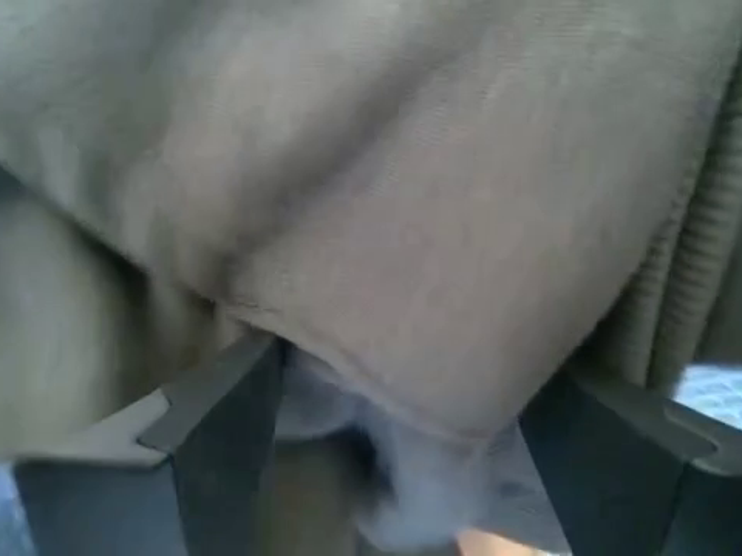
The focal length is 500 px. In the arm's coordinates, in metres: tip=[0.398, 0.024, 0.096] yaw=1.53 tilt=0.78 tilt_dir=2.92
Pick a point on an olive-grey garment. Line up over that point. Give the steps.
Olive-grey garment: at (396, 340)
Going straight down, the gripper lands at: (395, 362)
Error right in the picture: about -0.006 m
Error up in the picture: about -0.001 m
Picture right, in the arm's axes = (cos(yaw), sin(yaw)) = (cos(1.53), sin(1.53)) = (0.041, 0.999)
Picture up, in the arm's axes = (-sin(yaw), cos(yaw)) = (-0.999, 0.041)
Move = error right * picture right + error up * picture up = -0.006 * (0.041, 0.999) + (-0.001) * (-0.999, 0.041) = (0.001, -0.006) m
New position = tip + move = (0.398, 0.024) + (0.001, -0.006) = (0.399, 0.018) m
Distance to move = sqrt(0.001^2 + (-0.006)^2) = 0.006 m
Lined up before moving (within 0.02 m)? 0.006 < 0.02, so yes
